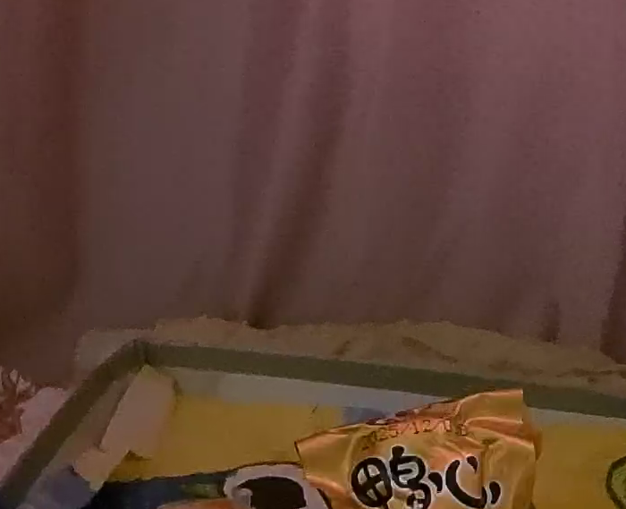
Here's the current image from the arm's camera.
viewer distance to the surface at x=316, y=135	16.7 inches.
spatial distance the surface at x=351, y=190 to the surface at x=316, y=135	1.7 inches.
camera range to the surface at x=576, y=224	16.0 inches.
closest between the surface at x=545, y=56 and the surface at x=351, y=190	The surface at x=545, y=56.
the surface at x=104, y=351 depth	18.8 inches.
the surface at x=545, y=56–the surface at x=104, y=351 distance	14.3 inches.
